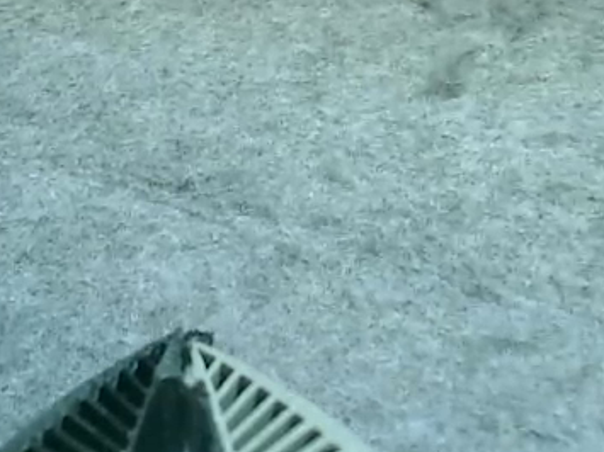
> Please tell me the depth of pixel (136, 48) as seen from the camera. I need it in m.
0.282 m
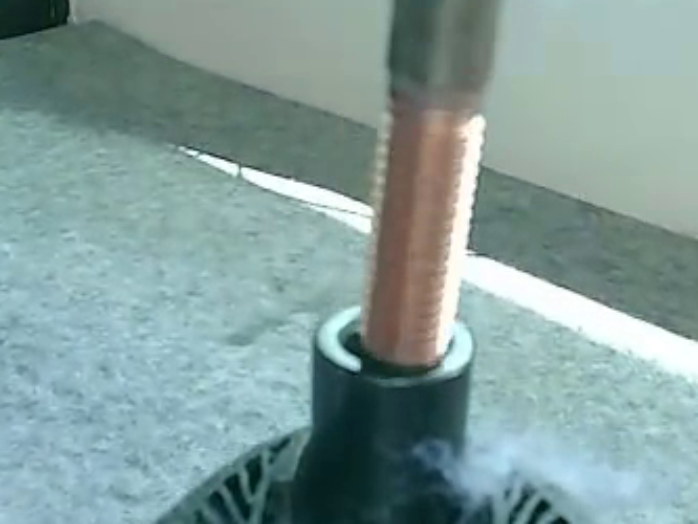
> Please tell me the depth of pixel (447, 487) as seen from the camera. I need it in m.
0.107 m
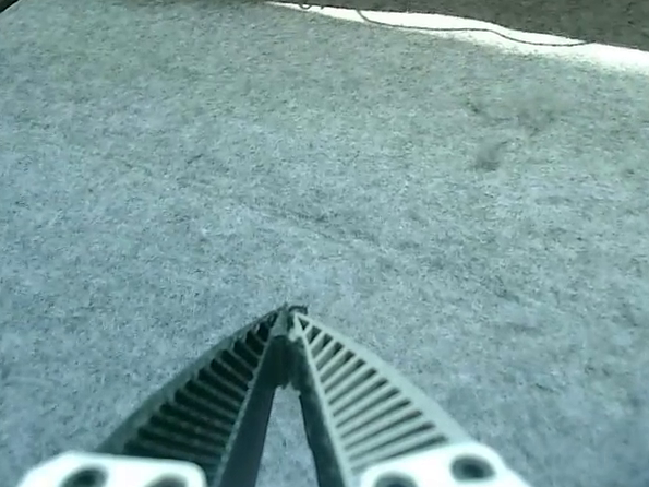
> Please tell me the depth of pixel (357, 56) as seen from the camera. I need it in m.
0.333 m
